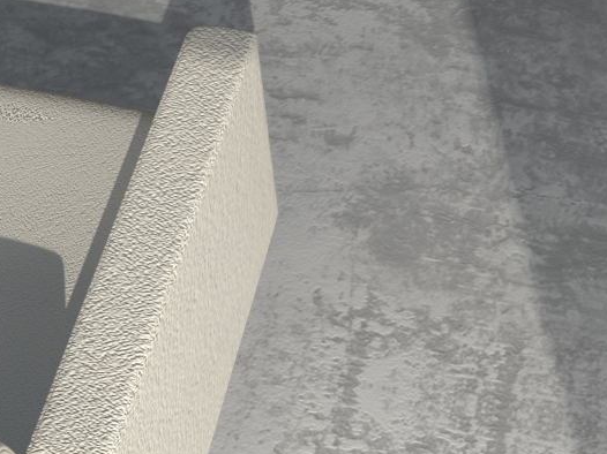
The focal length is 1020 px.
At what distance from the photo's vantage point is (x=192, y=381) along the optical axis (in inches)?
51.3

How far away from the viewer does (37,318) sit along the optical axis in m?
1.35

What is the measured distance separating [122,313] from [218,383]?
0.37 metres

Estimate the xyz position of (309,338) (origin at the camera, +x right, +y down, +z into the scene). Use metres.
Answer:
(0.01, 0.19, 1.74)

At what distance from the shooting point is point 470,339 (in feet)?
5.65

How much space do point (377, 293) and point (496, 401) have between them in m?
0.28

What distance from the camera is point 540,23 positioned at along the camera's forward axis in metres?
2.08

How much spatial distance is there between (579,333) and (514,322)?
113 millimetres

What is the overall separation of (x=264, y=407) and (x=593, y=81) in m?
0.92

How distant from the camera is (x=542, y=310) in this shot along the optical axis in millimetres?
1744

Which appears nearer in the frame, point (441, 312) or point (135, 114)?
point (135, 114)

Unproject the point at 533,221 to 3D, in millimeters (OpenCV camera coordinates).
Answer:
(417, -9, 1837)

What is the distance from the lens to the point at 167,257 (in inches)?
45.2

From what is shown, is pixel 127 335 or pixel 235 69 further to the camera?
pixel 235 69

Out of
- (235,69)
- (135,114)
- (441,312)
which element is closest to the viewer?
(235,69)

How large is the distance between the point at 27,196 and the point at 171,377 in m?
0.40

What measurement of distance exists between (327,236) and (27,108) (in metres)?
0.57

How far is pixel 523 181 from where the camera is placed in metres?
1.88

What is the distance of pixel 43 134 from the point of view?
59.4 inches

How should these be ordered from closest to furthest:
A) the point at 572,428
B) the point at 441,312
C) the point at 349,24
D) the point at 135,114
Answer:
the point at 135,114 → the point at 572,428 → the point at 441,312 → the point at 349,24

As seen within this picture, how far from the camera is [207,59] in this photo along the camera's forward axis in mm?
1294

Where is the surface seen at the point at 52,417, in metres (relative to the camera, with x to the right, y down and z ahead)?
(-0.26, 0.20, 1.06)

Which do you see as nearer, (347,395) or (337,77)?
(347,395)
